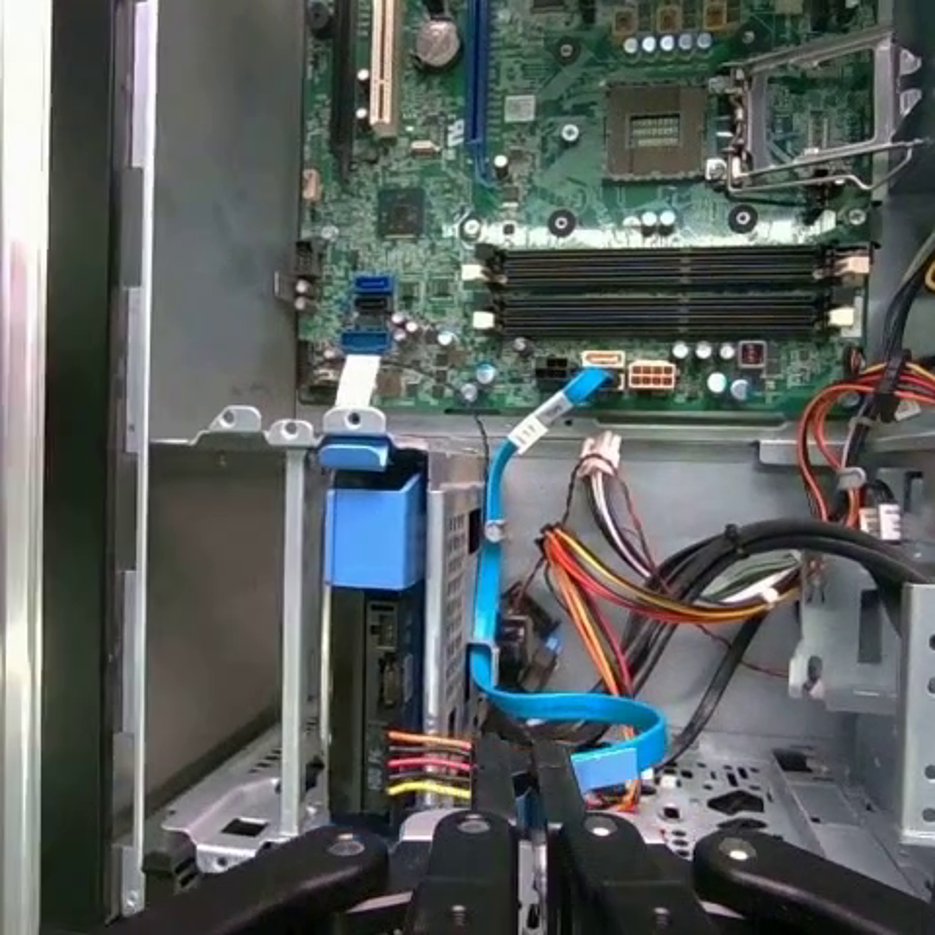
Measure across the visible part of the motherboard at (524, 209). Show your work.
Physical size ~ 24.3 cm
Edges: (302, 209), (871, 209)
Size in the image = 871 - 302 = 569 px
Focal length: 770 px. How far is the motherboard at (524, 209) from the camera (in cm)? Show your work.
Depth = focal length * physical size / size in the image = 770 * 24.3 / 569 = 32.9 cm
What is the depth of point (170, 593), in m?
0.260
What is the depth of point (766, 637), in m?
0.332
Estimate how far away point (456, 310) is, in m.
0.341
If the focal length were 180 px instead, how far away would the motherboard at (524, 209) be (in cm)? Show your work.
Depth = focal length * physical size / size in the image = 180 * 24.3 / 569 = 7.7 cm
